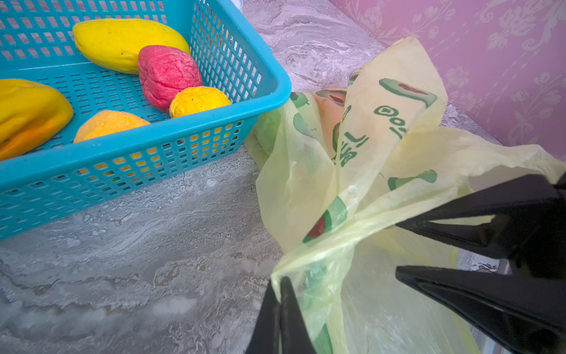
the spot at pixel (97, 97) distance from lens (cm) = 24.2
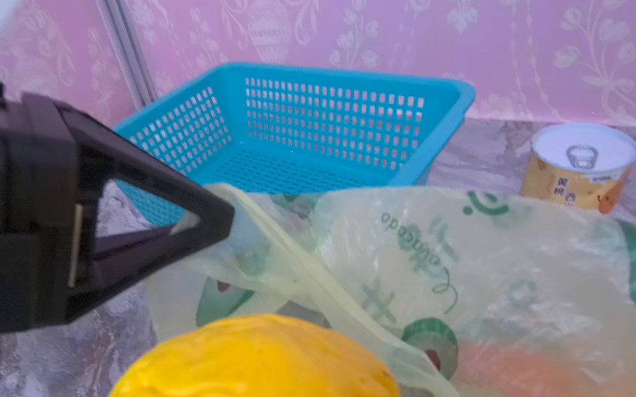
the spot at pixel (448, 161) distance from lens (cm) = 51.8
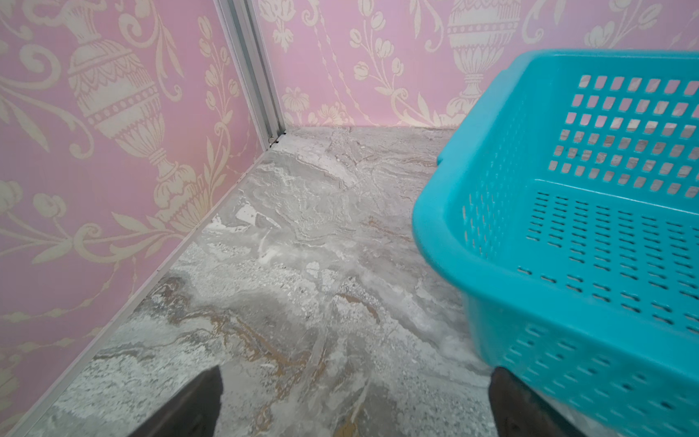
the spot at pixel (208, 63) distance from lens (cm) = 37.1
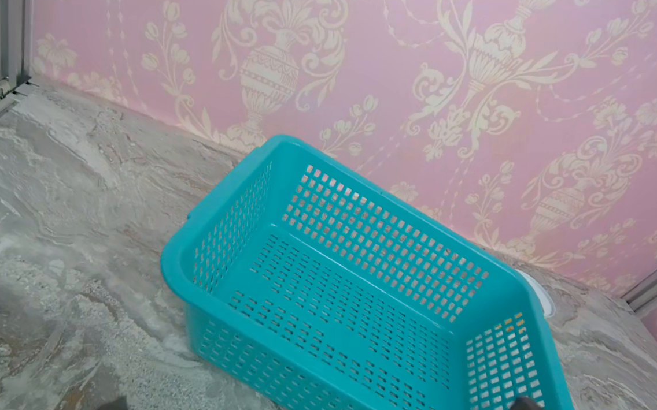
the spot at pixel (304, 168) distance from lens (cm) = 46.9
